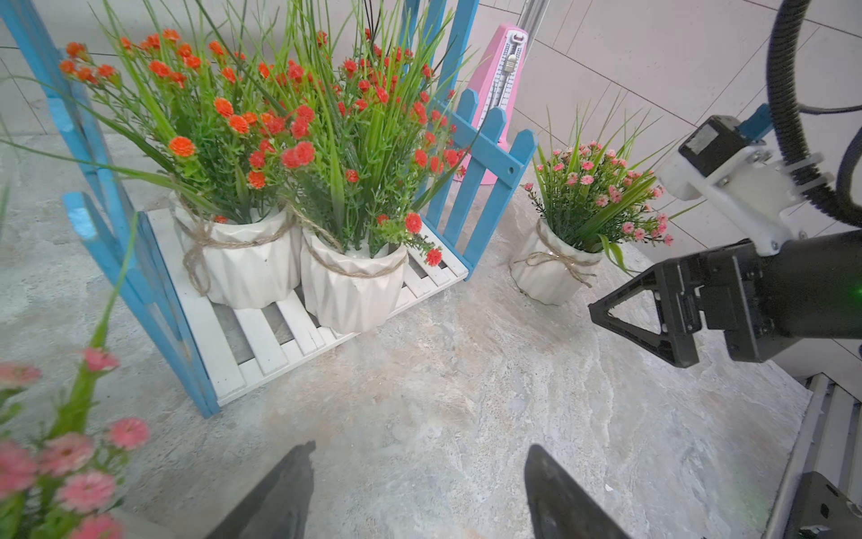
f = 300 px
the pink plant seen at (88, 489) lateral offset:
left 8 centimetres
